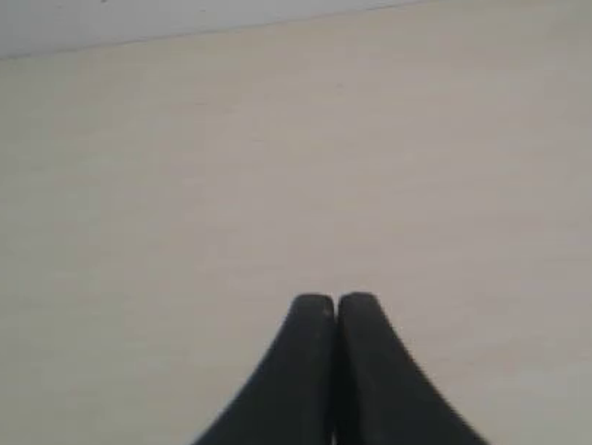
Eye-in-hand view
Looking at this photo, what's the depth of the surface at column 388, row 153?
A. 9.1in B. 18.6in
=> B
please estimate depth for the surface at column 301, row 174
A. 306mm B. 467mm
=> B
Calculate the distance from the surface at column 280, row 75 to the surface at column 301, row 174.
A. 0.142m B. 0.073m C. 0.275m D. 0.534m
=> A
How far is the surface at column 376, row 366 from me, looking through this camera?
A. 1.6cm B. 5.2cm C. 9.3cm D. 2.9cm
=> C
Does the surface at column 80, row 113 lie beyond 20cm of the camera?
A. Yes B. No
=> A
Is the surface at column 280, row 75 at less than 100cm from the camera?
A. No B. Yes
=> B
